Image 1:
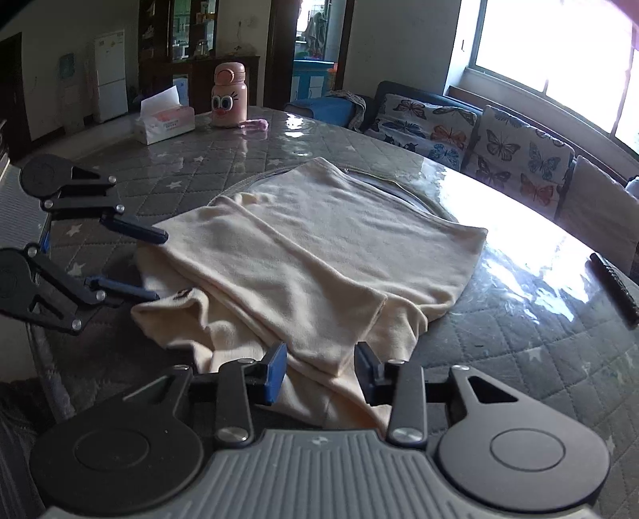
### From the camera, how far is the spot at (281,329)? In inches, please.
7.7

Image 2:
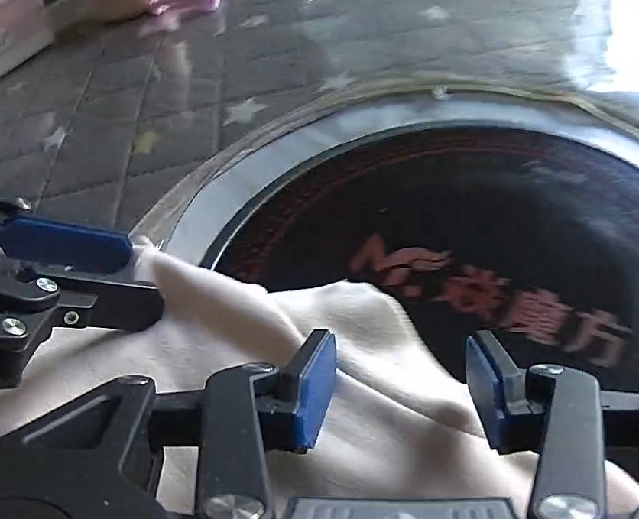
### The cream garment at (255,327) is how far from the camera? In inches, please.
7.3

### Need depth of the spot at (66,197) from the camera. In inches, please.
11.3

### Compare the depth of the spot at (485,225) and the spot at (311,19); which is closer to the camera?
spot at (485,225)

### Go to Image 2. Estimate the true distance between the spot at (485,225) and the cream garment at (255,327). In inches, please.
4.3

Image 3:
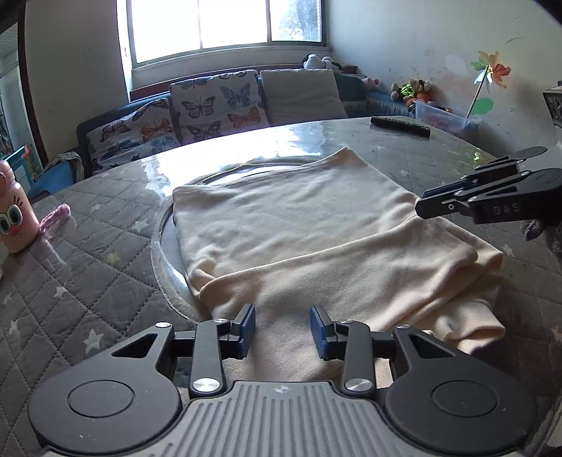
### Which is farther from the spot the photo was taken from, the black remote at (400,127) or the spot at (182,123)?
spot at (182,123)

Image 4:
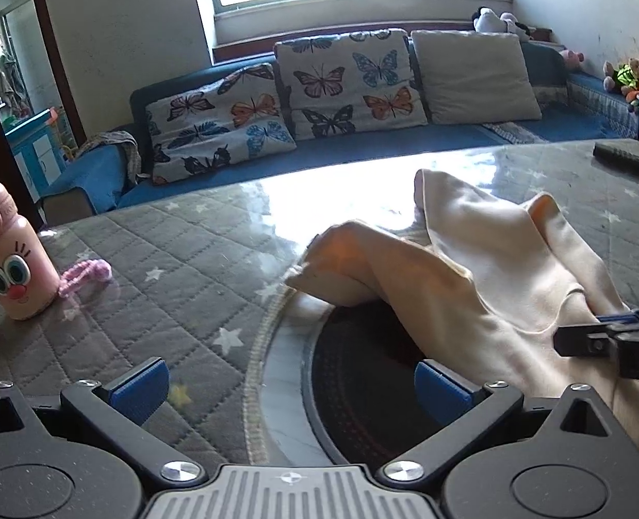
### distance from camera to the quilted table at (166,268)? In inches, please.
14.8

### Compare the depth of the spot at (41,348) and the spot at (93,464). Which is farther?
spot at (41,348)

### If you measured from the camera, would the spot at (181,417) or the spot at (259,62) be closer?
spot at (181,417)

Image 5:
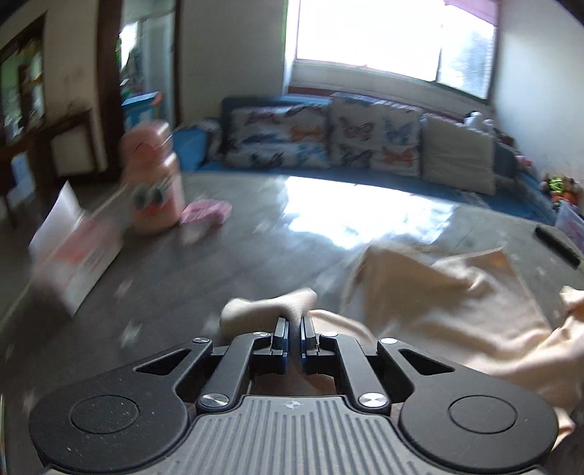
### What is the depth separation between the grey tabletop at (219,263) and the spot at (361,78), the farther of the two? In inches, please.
65.1

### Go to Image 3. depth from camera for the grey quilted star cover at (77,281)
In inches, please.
8.5

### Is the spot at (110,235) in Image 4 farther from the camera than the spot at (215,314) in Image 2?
Yes.

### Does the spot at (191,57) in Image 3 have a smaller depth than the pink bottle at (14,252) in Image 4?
No.

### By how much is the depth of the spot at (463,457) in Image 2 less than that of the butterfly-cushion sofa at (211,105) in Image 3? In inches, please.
52.4

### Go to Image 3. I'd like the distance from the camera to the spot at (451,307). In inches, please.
6.5

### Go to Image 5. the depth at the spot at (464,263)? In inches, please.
13.9

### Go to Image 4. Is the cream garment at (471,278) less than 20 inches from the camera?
Yes.

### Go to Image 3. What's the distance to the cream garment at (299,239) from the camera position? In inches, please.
10.0

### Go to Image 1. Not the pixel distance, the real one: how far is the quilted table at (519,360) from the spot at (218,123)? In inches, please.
26.5

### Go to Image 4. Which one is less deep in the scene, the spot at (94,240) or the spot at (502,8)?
spot at (94,240)

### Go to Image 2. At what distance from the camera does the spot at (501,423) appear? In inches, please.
3.6

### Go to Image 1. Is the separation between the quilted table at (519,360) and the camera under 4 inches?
No.

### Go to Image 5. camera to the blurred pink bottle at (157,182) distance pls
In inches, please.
12.5

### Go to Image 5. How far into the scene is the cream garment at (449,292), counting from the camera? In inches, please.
11.6

